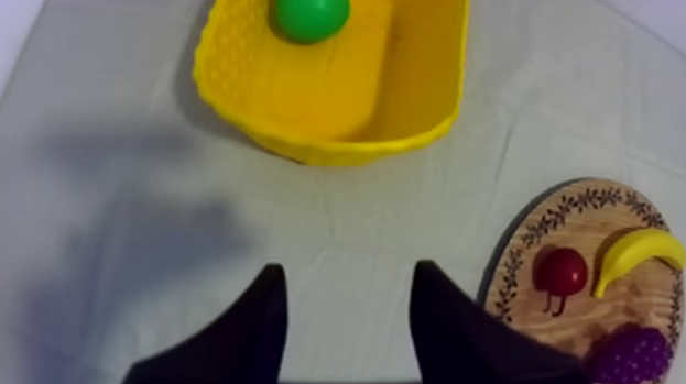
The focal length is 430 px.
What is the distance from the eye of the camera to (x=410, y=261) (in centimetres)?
39.3

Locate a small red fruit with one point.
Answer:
(563,273)

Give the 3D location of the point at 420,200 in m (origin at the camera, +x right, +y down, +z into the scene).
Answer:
(0.074, 0.008, 0.404)

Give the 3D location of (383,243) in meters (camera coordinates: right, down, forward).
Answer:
(0.038, 0.048, 0.393)

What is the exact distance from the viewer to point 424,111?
338mm

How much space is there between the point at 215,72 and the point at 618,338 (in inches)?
19.05

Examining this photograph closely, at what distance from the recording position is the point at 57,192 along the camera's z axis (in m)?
0.355

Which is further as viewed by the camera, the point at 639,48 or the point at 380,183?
the point at 639,48

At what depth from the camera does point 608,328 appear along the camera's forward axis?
0.401 metres

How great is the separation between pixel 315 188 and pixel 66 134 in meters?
0.263

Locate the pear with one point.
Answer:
[311, 13]

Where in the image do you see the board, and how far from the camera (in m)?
(520, 256), 0.396 m

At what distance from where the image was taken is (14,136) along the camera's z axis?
35.4cm

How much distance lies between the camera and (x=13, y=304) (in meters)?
0.330

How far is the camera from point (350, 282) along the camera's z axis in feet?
1.257

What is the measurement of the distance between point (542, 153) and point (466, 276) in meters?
0.161

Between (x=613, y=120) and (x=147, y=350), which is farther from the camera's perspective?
(x=613, y=120)

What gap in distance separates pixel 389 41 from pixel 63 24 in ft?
1.198

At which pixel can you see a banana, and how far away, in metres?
[637, 255], 0.383 metres

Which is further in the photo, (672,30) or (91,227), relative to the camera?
(672,30)

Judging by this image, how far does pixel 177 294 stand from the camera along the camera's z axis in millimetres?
360

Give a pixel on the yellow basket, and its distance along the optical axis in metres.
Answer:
(431, 79), 0.341 metres
